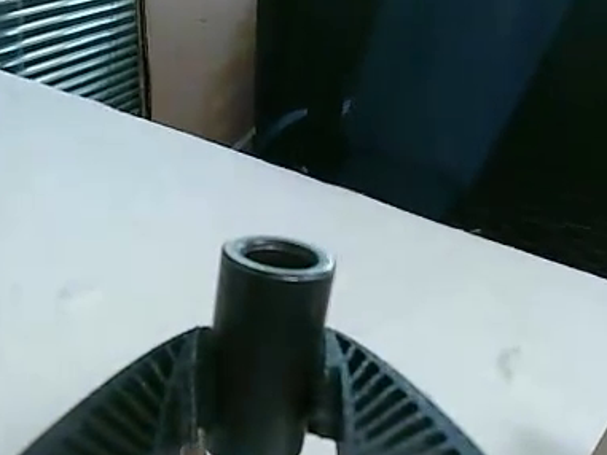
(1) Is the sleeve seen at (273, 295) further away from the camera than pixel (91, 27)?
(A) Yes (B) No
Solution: B
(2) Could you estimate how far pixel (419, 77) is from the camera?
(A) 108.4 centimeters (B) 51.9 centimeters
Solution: B
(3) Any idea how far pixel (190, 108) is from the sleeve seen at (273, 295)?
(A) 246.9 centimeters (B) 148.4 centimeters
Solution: B
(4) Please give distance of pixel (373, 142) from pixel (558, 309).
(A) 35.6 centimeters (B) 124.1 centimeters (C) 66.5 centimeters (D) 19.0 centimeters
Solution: D
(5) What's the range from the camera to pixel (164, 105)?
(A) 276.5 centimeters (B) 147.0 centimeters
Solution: B
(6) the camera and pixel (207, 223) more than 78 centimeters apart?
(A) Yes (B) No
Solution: B
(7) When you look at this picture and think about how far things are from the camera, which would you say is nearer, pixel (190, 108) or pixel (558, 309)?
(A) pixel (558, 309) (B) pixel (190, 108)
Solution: A
